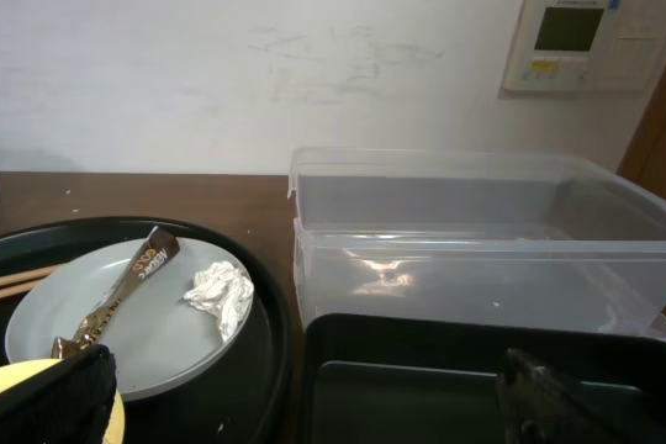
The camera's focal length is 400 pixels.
Vertically, in the gripper's view, how far is the round black tray at (221, 408) from the jaws' center line in metres? Round it.
Answer:
down: 0.15 metres
Determine how far the end effector tips are from the black rectangular tray at (398, 387). In metres, please. Round it.
Answer:
0.22 metres
Is the gold-brown wrapper at (157, 250) to the gripper's left or to its right?
Answer:
left
Distance from the jaw tips to the gold-brown wrapper at (157, 250) along the approach axis in metres? Round it.
Answer:
0.26 metres
From the wrist camera view, how far is the white tissue at (221, 295) from the fingertips in metres? Round it.
Answer:
0.26 metres
Estimate the distance between the camera and the round black tray at (221, 408). In metres, please. Round it.
Answer:
0.27 metres
left or right of the gripper, the pale plate at (163, 339)?
Answer:
left
side-to-side offset of the round black tray at (221, 408) from fingertips
In metres, please. Round it.
Answer:
left: 0.06 metres
